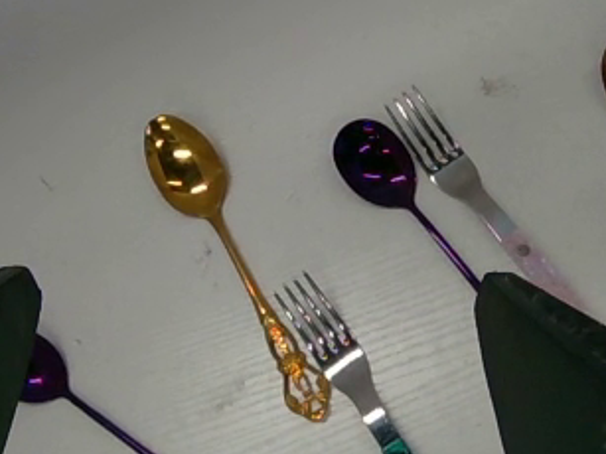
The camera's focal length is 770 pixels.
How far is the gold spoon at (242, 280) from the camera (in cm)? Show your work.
Real span ≈ 19.8 cm
Edge pixels: (160, 115), (312, 419)
Span in pixels = √((312 − 160)² + (419 − 115)²) = 340 px
Distance from the camera = focal length × real span / span in pixels = 770 × 19.8 / 340 = 44.8 cm
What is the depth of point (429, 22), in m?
0.475
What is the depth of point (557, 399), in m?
0.107
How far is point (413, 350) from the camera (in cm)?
40.2
